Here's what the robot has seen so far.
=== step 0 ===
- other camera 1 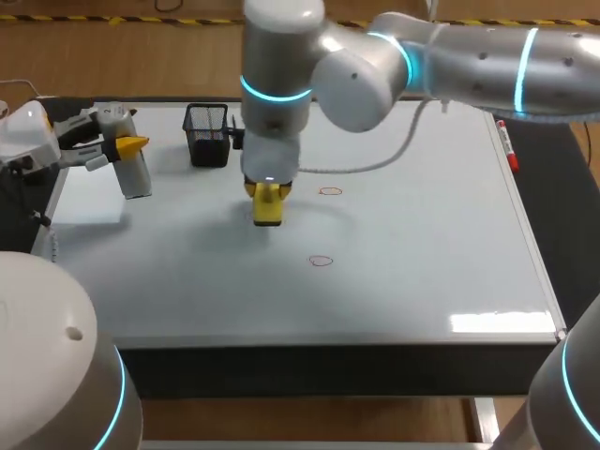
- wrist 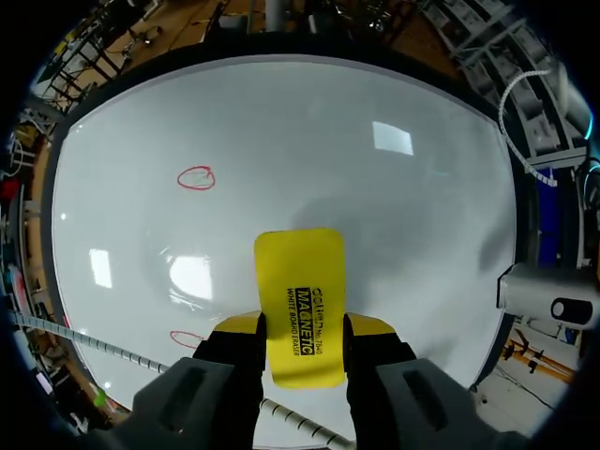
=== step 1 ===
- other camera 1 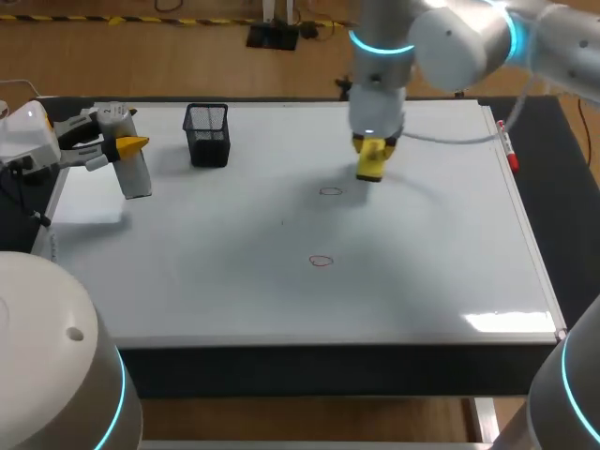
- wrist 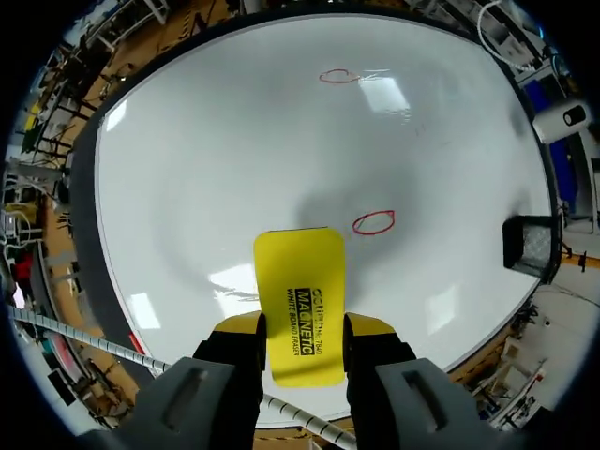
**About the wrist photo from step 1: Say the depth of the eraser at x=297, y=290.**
Approx. 0.094 m.

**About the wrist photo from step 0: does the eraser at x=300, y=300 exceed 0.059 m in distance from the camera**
Yes.

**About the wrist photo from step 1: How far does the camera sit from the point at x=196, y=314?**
Approx. 0.179 m.

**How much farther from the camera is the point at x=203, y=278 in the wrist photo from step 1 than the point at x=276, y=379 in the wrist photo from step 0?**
0.083 m.

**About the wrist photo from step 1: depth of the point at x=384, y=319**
Approx. 0.180 m.

